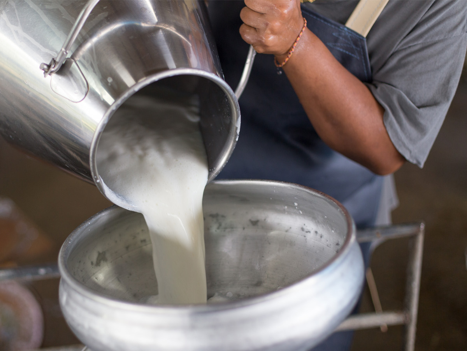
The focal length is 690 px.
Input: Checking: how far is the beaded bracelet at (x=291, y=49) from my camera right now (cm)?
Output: 67.6
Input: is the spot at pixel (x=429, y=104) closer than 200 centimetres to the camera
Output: yes
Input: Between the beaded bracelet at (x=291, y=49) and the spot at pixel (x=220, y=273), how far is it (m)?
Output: 0.237
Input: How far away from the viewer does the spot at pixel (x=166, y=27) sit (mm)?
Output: 580
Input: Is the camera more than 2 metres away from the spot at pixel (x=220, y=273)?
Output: no
